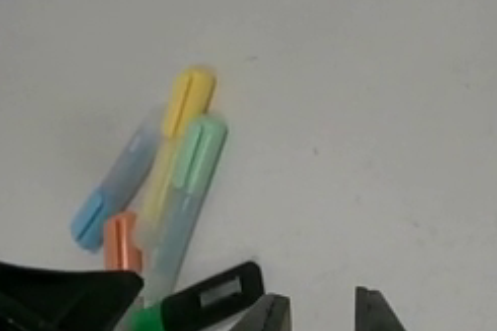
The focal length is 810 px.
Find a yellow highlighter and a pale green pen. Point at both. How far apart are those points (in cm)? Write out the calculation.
Yellow highlighter: pixel (195, 86), depth: about 47.6 cm
Pale green pen: pixel (205, 137), depth: about 46.4 cm
Gap in the image plane: about 3.2 cm
Depth gap = 47.6 - 46.4 = 1.2 cm
Total distance = sqrt(gap in the image plane^2 + depth gap^2) = sqrt(3.2^2 + 1.2^2) = 3.4 cm
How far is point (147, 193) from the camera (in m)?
0.505
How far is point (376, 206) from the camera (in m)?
0.386
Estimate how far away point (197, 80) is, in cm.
47.6
